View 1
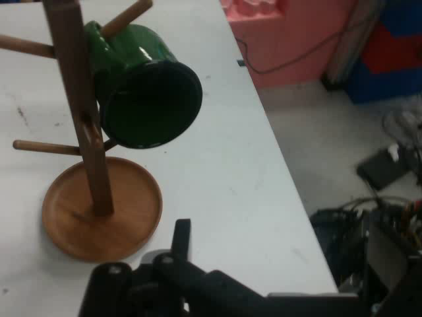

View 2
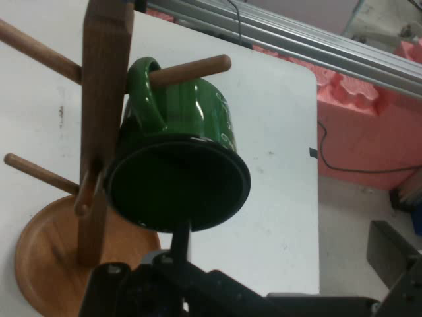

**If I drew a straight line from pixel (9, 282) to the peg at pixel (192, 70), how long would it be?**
about 326 mm

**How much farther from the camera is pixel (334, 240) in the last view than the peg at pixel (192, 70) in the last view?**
about 1110 mm

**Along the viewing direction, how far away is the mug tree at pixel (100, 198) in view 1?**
about 474 mm

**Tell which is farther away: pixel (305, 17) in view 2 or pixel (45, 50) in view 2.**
pixel (305, 17) in view 2

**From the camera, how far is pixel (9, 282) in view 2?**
about 412 mm

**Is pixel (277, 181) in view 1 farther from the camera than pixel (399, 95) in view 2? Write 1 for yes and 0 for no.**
0

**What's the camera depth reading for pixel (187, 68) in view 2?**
about 219 mm

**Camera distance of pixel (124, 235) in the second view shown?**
about 462 mm

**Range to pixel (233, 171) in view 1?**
about 598 mm

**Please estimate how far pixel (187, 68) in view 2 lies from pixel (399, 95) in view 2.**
about 977 mm

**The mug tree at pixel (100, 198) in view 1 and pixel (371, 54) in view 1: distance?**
about 1283 mm

